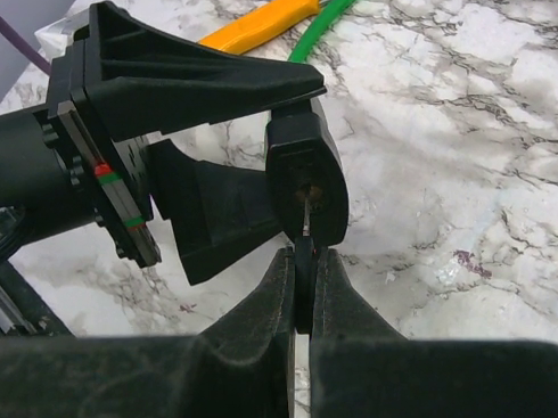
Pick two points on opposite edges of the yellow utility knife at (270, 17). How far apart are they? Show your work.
Actual size ~ 2.7 cm
Endpoints: (264, 6), (279, 35)
Size in the image = sqrt((279 - 264)**2 + (35 - 6)**2) = 33 px
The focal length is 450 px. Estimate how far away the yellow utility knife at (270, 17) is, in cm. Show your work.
Depth = focal length * actual size / size in the image = 450 * 2.7 / 33 = 36.8 cm
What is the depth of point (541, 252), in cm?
25.9
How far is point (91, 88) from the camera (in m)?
0.141
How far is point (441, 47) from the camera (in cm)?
32.5
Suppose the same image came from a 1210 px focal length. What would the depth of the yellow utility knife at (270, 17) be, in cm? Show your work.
Depth = focal length * actual size / size in the image = 1210 * 2.7 / 33 = 99.0 cm
